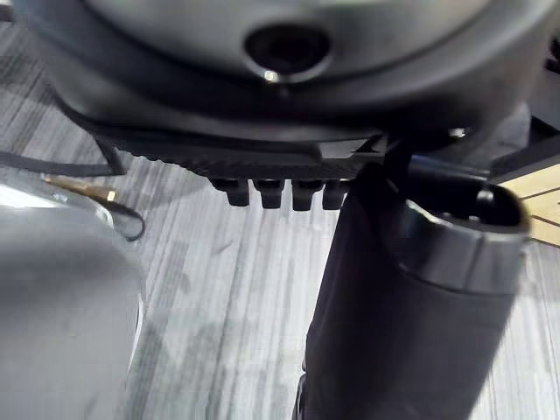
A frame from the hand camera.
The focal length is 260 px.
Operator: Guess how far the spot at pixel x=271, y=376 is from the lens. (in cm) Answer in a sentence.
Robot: Its depth is about 55.9 cm.
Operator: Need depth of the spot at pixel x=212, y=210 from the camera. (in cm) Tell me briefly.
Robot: Looks like 58.6 cm.
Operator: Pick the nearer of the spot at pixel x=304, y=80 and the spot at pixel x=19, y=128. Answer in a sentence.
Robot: The spot at pixel x=304, y=80 is the nearer one.
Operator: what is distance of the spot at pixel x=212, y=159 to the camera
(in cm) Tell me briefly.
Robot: Approximately 6.7 cm.
